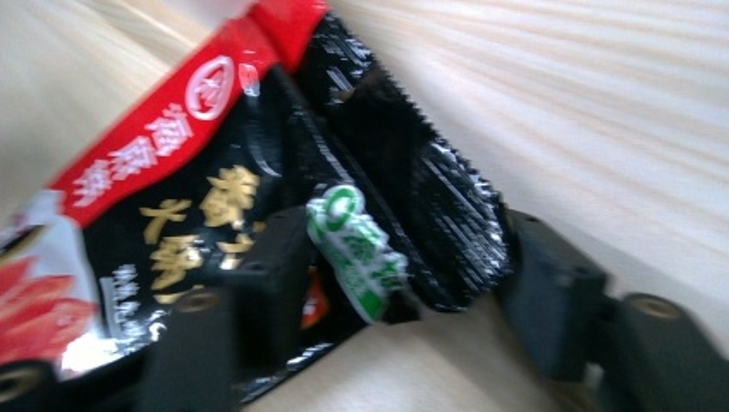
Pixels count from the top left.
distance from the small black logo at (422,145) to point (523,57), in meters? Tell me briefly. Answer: I don't see a small black logo.
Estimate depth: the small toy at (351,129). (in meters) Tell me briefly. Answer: I don't see a small toy.
Roughly how far is the white circular logo at (208,88) from point (177,263) in the actual scene, in meters? Tell me briefly. Answer: Best guess: 0.070 metres.
